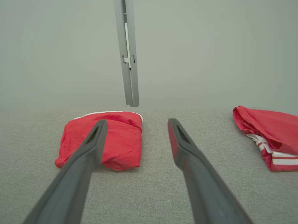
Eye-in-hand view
For the log: distance between the garment seen at (119, 139) and point (81, 181) (cm)? Tell me briefly. Answer: Estimated: 22.3 centimetres.
How far is the garment seen at (119, 139) from where the picture was taken (cm)? Tell me briefly. Answer: 28.4 centimetres.
Answer this for the image: point (81, 181) closer to the camera than point (57, 100)? Answer: Yes
How far back from the lens is point (245, 23) (cm)? Answer in a sentence. Answer: Its depth is about 63.7 centimetres.
What's the camera depth reading for point (132, 156) (cm)? Answer in a sentence. Answer: The depth is 26.0 centimetres.
Determine whether point (13, 54) is positioned at a distance of less than 44 centimetres from the camera. Answer: No
